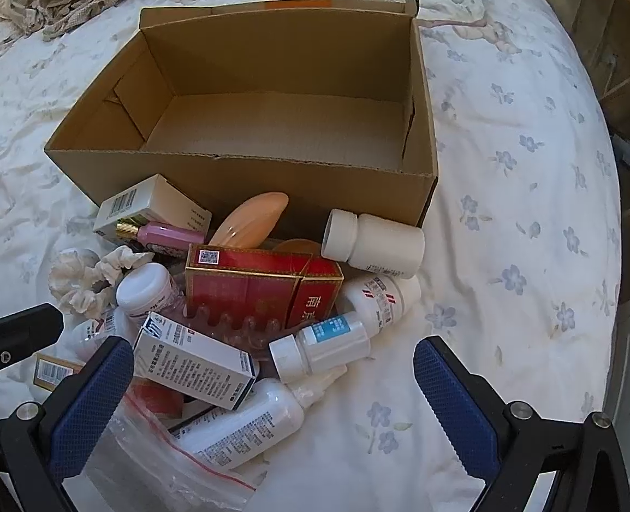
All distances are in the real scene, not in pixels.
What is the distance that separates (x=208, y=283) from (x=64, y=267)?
99mm

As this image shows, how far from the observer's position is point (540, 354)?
19.7 centimetres

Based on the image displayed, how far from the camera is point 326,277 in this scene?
0.189 metres

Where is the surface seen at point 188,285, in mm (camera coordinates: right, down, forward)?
(-70, 17, 176)

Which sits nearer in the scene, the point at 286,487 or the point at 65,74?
the point at 286,487

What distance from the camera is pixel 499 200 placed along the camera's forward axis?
258 mm

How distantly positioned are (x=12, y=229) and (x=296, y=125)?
13.76 inches

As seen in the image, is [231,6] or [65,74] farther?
[65,74]

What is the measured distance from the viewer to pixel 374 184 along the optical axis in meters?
0.170

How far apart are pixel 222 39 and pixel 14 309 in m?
0.342

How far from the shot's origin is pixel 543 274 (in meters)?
0.224

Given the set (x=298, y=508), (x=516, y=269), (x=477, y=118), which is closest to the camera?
(x=298, y=508)

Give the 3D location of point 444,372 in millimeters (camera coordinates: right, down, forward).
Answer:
(38, 34, 88)

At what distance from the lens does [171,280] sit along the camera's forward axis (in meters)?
0.193

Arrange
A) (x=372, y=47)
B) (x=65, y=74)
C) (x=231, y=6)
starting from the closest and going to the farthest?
(x=372, y=47) → (x=231, y=6) → (x=65, y=74)

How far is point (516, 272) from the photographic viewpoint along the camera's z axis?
227mm

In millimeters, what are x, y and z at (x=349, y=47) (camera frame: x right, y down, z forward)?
(37, -188, 263)

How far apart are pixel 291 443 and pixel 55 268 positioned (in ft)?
0.610

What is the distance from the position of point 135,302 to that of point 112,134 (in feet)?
0.636

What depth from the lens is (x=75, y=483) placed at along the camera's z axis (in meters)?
0.159

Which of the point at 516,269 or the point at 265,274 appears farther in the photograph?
the point at 516,269

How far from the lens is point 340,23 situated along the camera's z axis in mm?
243

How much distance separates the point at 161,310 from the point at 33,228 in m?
0.240
